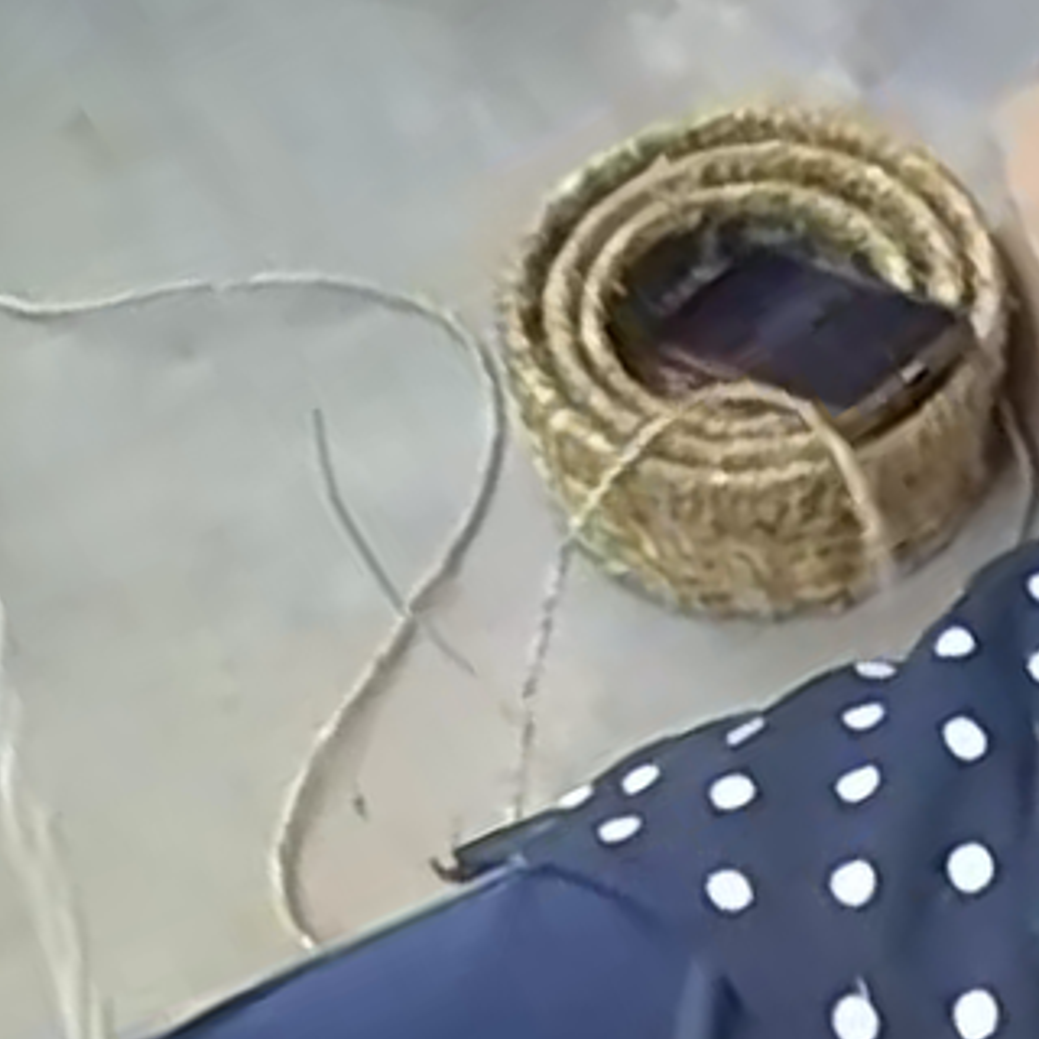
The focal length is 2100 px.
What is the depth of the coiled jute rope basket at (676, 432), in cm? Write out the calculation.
Opposite edges: (502, 363), (1008, 363)
Real size ≈ 22.9 cm
Size in pixels = 1008 - 502 = 506 px
Depth = focal length × real size / size in pixels = 2100 × 22.9 / 506 = 95.0 cm
